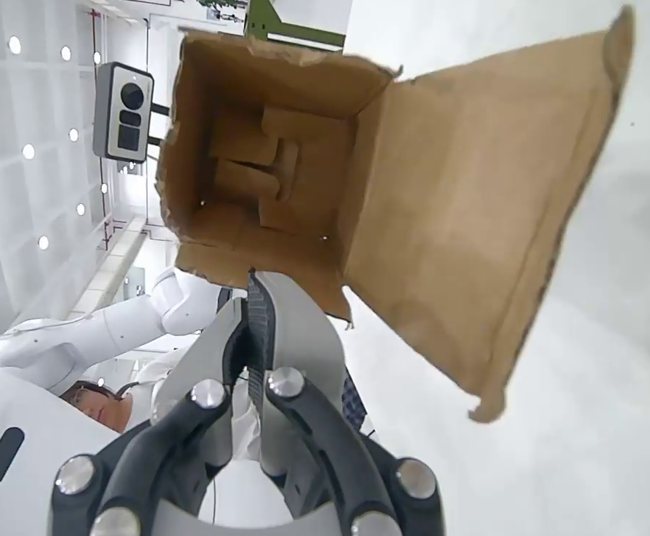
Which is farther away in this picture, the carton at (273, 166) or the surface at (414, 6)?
surface at (414, 6)
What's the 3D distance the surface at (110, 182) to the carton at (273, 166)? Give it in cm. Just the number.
577.3
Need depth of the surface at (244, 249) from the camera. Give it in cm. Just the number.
15.6
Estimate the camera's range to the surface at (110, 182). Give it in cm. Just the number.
483.4
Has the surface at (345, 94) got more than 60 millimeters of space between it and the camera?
yes
